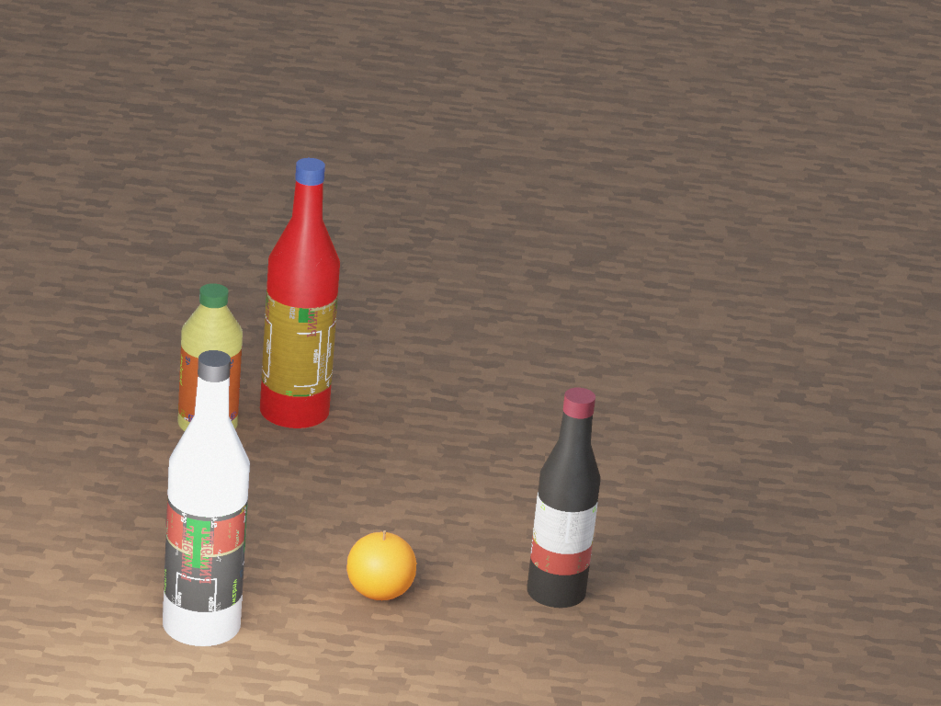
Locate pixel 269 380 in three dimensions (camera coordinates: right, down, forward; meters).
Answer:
(-0.216, 0.029, 3.237)

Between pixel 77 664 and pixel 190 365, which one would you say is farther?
pixel 190 365

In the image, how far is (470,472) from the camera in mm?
3207

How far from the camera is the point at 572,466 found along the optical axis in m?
2.932

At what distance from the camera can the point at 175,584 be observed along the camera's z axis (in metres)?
2.877

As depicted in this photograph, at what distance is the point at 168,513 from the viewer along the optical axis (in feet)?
9.361

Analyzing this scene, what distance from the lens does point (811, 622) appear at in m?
3.023

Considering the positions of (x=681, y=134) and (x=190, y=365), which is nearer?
(x=190, y=365)

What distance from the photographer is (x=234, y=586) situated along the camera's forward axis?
288.5cm

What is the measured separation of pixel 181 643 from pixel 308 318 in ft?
1.436

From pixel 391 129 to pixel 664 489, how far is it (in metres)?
0.867

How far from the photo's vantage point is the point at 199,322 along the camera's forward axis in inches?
124.68

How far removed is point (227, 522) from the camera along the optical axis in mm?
2836

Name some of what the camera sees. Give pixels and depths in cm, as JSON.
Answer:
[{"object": "bottle", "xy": [300, 311], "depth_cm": 317.9}]

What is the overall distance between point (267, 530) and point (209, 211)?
68.7 centimetres

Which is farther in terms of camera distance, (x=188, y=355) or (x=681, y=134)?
(x=681, y=134)

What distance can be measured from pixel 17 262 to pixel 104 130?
1.182 ft

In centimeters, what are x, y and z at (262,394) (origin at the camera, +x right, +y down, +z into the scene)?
(-22.6, 4.5, 326.1)
